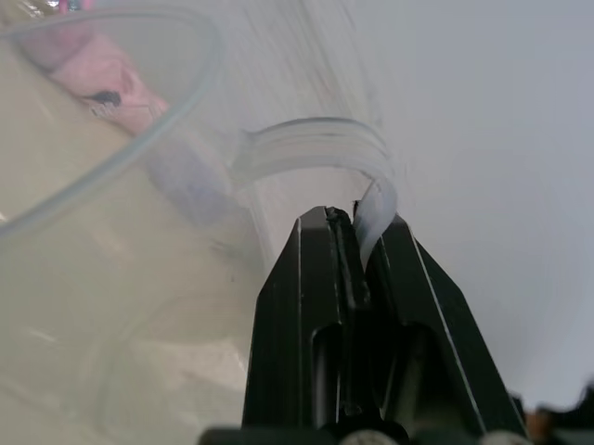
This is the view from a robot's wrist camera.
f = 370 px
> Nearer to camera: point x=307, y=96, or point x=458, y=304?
point x=458, y=304
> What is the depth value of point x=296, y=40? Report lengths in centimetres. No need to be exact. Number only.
57
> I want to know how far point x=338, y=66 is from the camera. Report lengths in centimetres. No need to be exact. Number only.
58
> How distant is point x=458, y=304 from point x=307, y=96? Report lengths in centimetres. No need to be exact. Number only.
59
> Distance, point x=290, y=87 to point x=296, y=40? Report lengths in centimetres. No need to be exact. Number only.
7
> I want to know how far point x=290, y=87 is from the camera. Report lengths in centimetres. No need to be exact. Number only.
60
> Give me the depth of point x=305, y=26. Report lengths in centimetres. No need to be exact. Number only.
55
